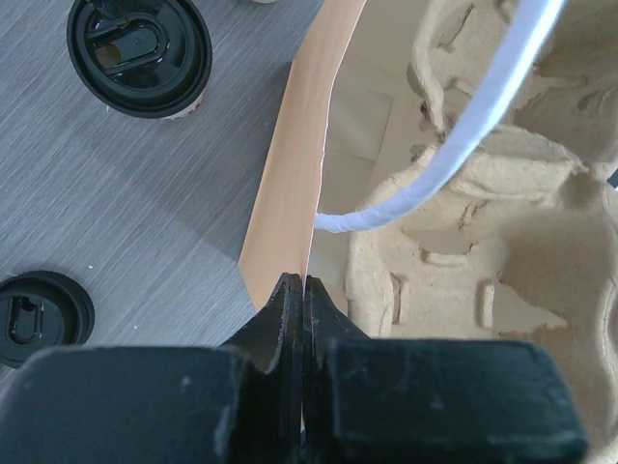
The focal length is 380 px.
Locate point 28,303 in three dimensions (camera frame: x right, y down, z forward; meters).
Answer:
(-0.247, 0.060, 0.328)

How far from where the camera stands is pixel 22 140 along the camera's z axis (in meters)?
0.335

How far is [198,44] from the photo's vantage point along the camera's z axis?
247 millimetres

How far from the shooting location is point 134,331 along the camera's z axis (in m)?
0.377

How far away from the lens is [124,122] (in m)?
0.349

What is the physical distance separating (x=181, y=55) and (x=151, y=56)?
0.018 meters

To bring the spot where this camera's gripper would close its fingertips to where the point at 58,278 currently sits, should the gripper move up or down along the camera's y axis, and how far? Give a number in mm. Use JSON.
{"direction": "down", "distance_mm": 23}

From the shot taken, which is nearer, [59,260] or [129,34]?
[129,34]

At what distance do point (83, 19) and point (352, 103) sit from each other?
22.8 cm

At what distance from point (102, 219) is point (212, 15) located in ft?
0.713

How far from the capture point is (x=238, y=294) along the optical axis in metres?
0.392

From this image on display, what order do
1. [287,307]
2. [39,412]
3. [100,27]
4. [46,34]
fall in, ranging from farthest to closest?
[46,34], [100,27], [287,307], [39,412]

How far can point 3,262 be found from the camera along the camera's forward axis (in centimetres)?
34.6

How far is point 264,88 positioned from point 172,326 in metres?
0.254

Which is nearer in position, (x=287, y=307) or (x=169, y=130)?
(x=287, y=307)

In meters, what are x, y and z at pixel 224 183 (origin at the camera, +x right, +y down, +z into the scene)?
(-0.084, -0.050, 0.374)

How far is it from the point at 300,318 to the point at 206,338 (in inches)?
12.68

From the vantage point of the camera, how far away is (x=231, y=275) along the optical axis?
0.388 m

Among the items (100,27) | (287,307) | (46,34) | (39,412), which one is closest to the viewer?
(39,412)

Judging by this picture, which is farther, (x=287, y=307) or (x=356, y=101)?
(x=356, y=101)

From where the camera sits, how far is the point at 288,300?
0.369 feet

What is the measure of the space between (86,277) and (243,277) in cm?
15.2

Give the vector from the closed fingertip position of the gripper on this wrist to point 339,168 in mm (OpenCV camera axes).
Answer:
(33, -84, 232)

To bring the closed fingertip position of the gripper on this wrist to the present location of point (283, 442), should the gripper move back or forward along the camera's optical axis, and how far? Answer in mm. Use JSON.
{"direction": "back", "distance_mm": 81}

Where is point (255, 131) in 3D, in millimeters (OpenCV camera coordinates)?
(-54, -100, 372)

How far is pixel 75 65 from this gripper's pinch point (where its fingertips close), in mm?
210

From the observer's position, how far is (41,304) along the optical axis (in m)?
0.328
